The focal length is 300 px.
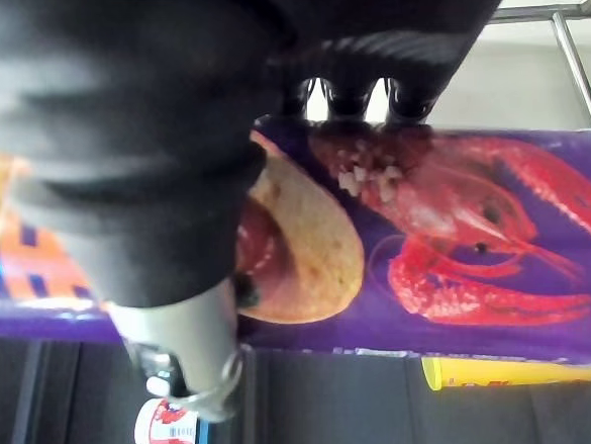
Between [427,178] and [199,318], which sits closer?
[199,318]

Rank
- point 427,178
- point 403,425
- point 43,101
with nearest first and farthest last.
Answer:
point 43,101 → point 427,178 → point 403,425

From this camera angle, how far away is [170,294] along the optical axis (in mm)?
59

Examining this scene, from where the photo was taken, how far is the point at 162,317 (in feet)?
0.201

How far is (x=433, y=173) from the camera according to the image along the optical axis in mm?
85

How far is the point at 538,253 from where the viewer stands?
81mm

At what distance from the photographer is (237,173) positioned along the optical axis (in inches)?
2.21

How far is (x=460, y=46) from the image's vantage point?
6.7 centimetres

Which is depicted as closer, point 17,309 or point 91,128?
point 91,128

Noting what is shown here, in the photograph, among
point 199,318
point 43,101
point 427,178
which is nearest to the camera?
point 43,101

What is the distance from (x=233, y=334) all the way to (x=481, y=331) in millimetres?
67

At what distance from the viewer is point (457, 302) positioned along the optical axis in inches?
3.21

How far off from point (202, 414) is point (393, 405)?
0.627 m

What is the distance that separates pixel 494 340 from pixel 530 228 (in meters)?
0.032

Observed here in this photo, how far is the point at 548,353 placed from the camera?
3.34 inches

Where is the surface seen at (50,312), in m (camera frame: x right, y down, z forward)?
(-0.066, 0.024, 0.082)

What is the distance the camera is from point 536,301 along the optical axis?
8.1cm

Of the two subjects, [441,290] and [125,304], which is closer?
[125,304]

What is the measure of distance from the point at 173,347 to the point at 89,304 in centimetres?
3.3

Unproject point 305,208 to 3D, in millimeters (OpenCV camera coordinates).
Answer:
(3, -4, 83)

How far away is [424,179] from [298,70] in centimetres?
4.4

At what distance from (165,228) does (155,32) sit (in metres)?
0.028

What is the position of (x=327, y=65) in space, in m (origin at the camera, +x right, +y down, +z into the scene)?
(0.008, -0.036, 0.071)
